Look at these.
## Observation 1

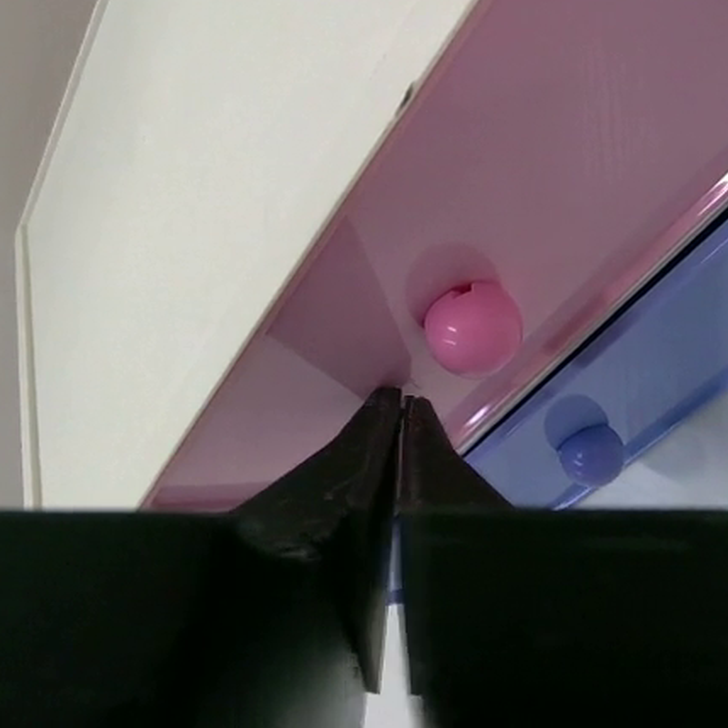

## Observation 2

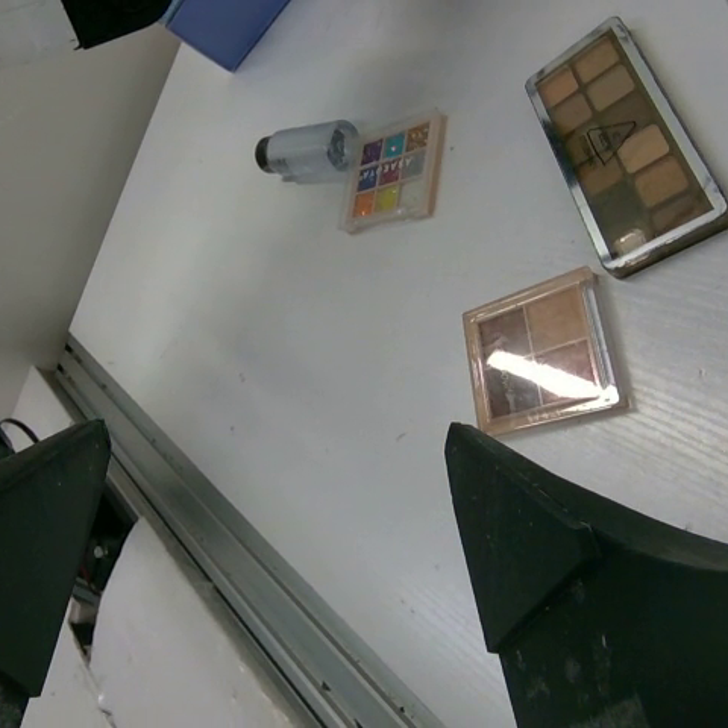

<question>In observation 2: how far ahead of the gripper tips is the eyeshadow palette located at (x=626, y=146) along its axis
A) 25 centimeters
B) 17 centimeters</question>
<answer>B)</answer>
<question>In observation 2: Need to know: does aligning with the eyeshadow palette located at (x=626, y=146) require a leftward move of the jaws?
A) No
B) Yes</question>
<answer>A)</answer>
